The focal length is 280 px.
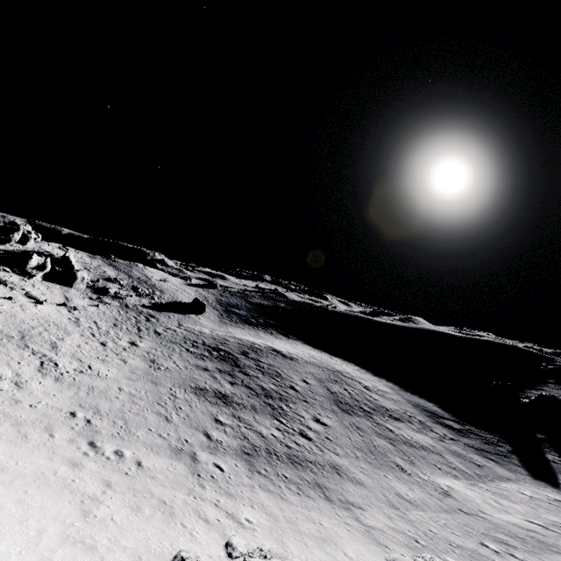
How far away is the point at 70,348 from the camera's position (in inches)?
878

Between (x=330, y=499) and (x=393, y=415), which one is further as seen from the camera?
(x=393, y=415)

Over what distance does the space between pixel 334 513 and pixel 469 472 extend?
1476 centimetres

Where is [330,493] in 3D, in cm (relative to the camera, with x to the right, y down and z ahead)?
(261, 1101, 1453)

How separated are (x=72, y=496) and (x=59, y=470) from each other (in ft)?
5.67

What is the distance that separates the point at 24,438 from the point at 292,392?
1998 centimetres

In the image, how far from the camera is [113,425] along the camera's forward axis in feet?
47.8

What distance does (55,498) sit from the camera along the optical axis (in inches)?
329

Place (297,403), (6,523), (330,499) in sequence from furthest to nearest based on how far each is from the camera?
(297,403)
(330,499)
(6,523)

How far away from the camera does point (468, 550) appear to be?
12109 mm

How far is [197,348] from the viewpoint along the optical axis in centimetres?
3259

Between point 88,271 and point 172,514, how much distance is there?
150 feet

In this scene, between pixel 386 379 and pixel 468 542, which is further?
pixel 386 379

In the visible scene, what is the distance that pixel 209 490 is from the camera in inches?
468

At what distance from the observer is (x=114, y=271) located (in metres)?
51.0

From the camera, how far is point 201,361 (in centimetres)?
2886

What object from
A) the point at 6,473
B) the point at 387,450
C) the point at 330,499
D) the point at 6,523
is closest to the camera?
the point at 6,523

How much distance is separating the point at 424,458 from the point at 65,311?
36.3 metres

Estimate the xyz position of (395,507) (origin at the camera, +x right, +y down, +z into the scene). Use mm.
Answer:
(6084, 12006, 14805)

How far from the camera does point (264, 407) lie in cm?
2269

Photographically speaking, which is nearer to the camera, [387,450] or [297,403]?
[387,450]

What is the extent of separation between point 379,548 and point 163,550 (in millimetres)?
8282

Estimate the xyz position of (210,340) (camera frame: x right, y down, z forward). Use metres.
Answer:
(-9.29, 8.00, 37.38)
